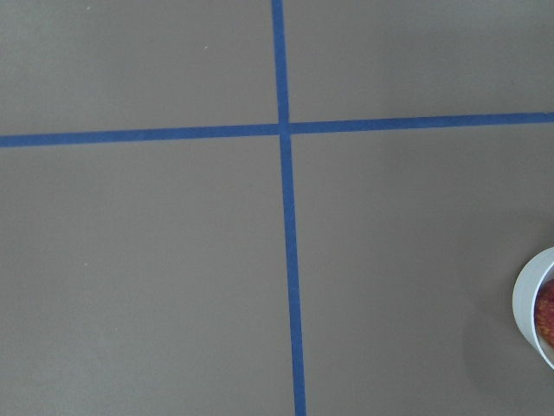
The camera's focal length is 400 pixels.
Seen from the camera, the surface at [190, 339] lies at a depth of 14 in.
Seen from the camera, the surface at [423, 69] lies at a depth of 14 in.
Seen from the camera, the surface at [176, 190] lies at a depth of 14 in.
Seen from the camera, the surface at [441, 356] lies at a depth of 14 in.
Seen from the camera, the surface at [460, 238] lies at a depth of 14 in.
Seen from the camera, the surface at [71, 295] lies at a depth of 14 in.
